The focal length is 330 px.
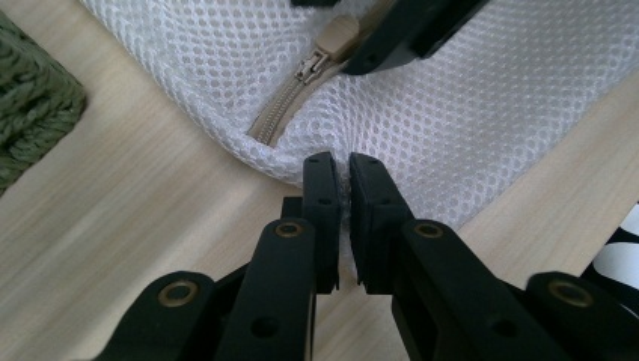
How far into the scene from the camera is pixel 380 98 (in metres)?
0.109

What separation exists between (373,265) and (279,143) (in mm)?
47

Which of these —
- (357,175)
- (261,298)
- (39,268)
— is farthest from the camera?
(39,268)

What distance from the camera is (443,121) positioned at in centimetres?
11.2

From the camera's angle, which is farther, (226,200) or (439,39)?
(226,200)

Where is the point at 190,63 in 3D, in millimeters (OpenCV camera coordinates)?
(-41, -38, 105)

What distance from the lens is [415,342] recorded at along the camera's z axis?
6.3 centimetres

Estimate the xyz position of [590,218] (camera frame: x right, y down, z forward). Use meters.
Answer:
(0.104, 0.015, 0.124)

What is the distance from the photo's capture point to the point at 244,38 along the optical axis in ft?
0.368

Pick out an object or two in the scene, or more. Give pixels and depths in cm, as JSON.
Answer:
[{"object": "zipper", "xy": [282, 116], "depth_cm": 10.2}]

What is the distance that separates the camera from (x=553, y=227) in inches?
4.85

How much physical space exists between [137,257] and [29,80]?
62mm

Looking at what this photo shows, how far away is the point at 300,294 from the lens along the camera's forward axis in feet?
0.165

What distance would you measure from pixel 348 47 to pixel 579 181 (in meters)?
0.104

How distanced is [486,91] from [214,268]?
0.373 ft

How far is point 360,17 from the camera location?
0.375 ft

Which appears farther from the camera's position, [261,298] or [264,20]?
[264,20]

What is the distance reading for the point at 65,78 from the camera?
0.103 meters
